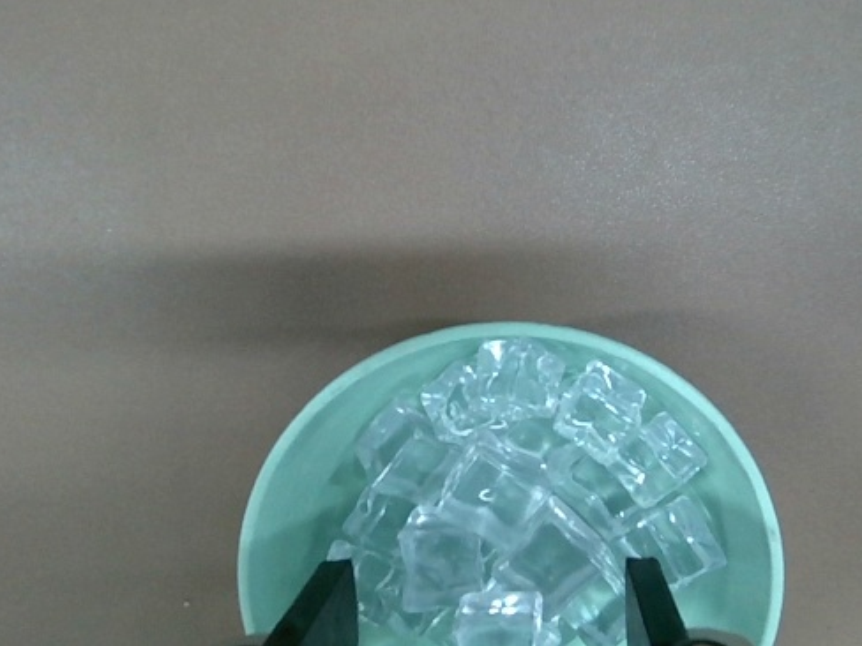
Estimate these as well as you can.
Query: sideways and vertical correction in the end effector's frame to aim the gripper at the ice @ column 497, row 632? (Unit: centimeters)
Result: right by 0.1 / down by 2.4
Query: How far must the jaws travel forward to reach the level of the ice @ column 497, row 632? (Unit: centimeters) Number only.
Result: 2.2
